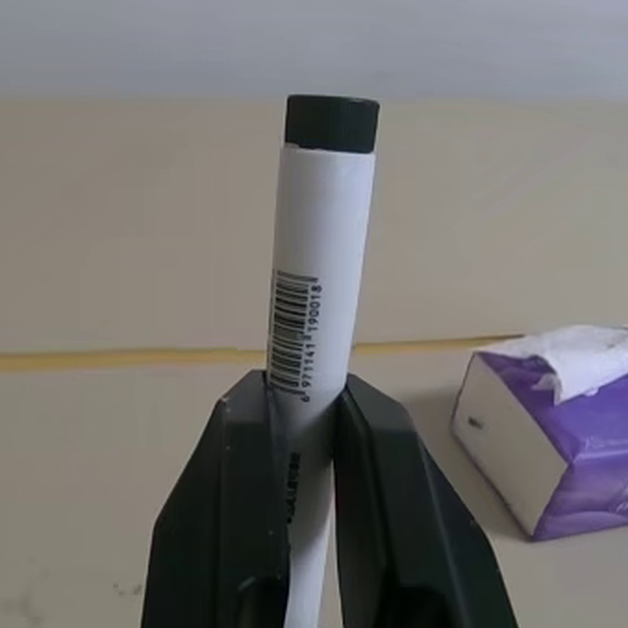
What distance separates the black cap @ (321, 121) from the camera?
Roughly 107 mm
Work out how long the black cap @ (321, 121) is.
Roughly 14 mm
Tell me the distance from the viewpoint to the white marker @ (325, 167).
Roughly 109 mm
